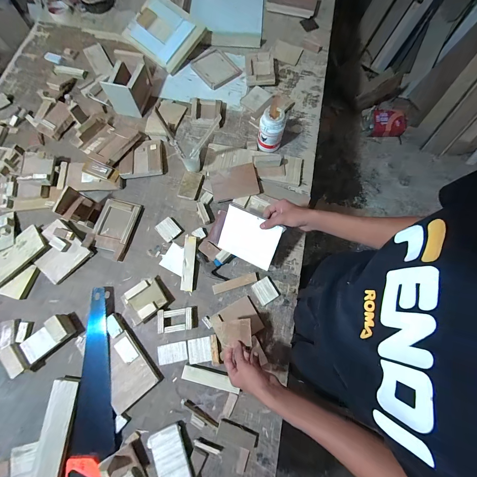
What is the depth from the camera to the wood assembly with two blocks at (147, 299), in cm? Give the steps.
Opposite edges: (124, 312), (161, 288)
Physical size across the view: about 12.2 cm
Size in pixels = sqrt((161 - 124)^2 + (312 - 288)^2) = 44 px
Focal length: about 230 px
Depth = focal length * physical size / size in pixels = 230 * 12.2 / 44 = 63.8 cm
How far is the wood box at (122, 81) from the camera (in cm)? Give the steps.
Opposite edges: (129, 52), (129, 116)
Physical size across the view: about 22.1 cm
Size in pixels = 116 - 52 = 64 px
Depth = focal length * physical size / size in pixels = 230 * 22.1 / 64 = 79.4 cm
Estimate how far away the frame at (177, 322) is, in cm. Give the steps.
Opposite edges: (157, 322), (192, 318)
Physical size across the view: about 9.9 cm
Size in pixels = sqrt((192 - 157)^2 + (322 - 318)^2) = 35 px
Depth = focal length * physical size / size in pixels = 230 * 9.9 / 35 = 65.1 cm
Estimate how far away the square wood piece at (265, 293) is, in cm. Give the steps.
Opposite edges: (258, 280), (271, 301)
Physical size across the view: about 7.2 cm
Size in pixels = sqrt((271 - 258)^2 + (301 - 280)^2) = 25 px
Depth = focal length * physical size / size in pixels = 230 * 7.2 / 25 = 66.2 cm
